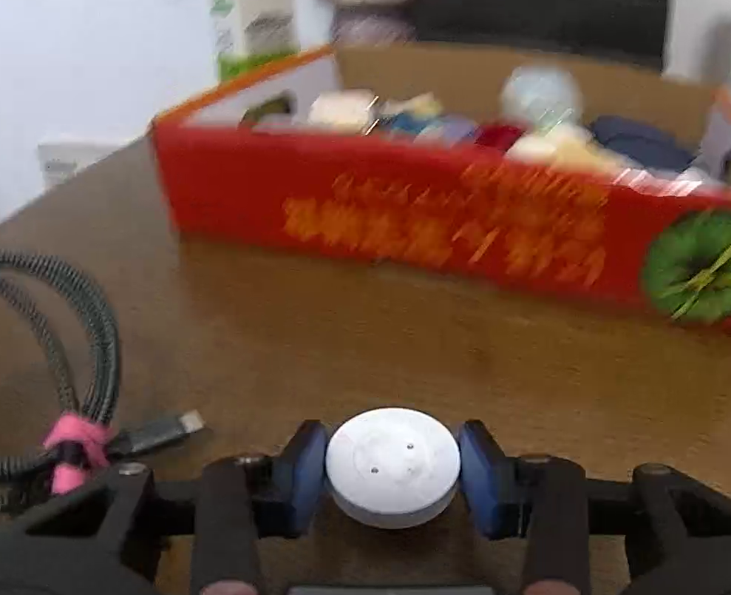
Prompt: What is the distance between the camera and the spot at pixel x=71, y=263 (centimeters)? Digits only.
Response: 30.0

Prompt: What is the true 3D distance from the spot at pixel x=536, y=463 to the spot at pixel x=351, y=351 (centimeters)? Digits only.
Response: 13.0

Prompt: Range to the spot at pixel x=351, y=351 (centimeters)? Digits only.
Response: 22.2

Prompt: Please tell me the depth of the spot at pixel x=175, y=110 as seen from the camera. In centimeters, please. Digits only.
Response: 29.0

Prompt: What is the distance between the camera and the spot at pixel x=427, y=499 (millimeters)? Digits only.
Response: 117

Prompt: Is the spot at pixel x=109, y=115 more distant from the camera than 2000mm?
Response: no

